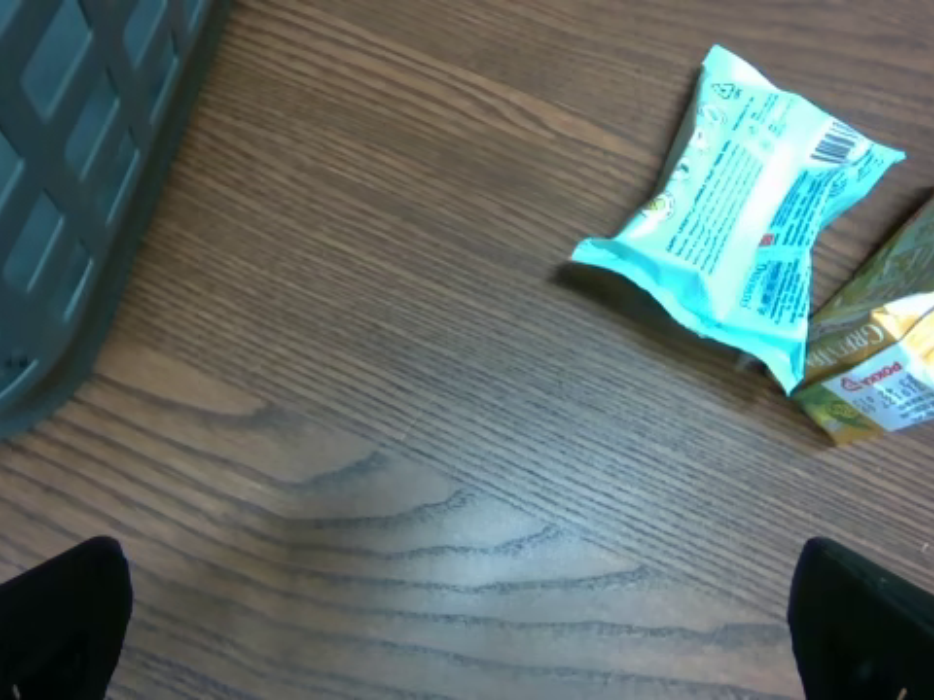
From fingertips to the large grey plastic basket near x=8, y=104, what's the distance? Answer in a sentence.
The distance from the fingertips to the large grey plastic basket is 12.1 cm.
If I wanted my jaws lined up with the teal packet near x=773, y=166, how far would I slide sideways? Answer in a sentence.
Taken left-right from the claw, the teal packet is located 12.0 cm right.
For this image, determine the depth of the teal packet. Answer in a sentence.
In this image, the depth of the teal packet is roughly 23.2 cm.
